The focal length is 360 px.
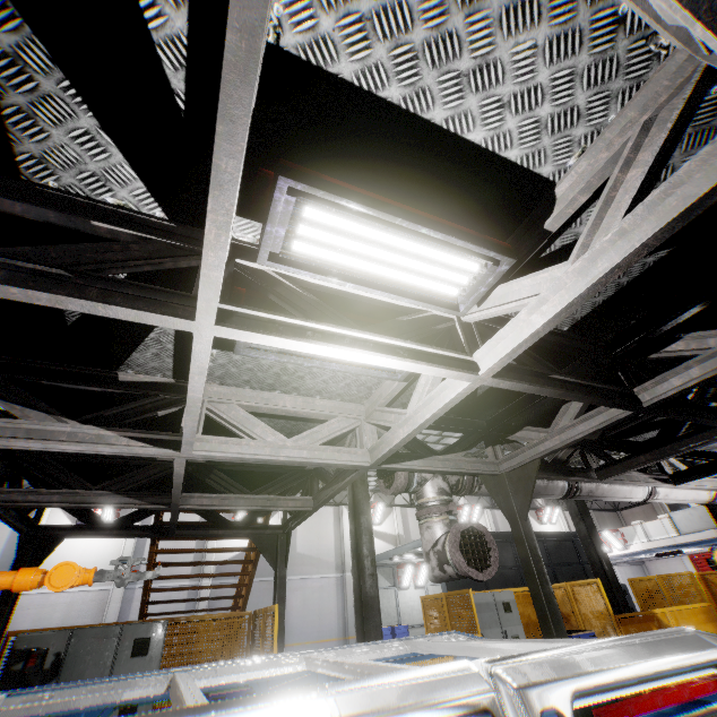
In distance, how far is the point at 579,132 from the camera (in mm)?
2134

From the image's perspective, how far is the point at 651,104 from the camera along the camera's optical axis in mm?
1930

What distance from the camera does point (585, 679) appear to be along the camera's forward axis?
102cm

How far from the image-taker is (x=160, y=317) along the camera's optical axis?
1.97 m

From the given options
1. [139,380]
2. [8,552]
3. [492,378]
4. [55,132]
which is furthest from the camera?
[8,552]

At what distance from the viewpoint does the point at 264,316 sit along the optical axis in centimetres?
226

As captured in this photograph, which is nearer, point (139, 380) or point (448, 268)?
point (448, 268)

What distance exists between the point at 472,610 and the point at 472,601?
0.53 ft

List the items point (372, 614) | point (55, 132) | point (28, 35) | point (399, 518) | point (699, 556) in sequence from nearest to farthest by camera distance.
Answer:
point (28, 35) < point (55, 132) < point (372, 614) < point (399, 518) < point (699, 556)

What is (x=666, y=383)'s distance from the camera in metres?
3.38

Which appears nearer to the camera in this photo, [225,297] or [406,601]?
[225,297]

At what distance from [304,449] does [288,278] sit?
84.5 inches

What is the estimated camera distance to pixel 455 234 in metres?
2.24

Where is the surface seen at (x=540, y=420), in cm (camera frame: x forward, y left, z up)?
(556, -279, -95)

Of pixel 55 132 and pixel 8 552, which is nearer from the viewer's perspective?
pixel 55 132

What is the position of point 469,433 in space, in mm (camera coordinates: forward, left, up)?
(5166, -1592, -1073)

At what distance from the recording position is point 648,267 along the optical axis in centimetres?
308

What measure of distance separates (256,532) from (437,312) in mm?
6105

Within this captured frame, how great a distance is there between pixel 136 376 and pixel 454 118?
11.9 feet

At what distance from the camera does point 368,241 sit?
2.25 metres

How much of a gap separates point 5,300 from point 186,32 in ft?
8.22

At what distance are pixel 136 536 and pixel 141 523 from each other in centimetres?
1624

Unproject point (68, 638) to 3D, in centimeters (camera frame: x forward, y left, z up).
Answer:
(582, 464, -447)
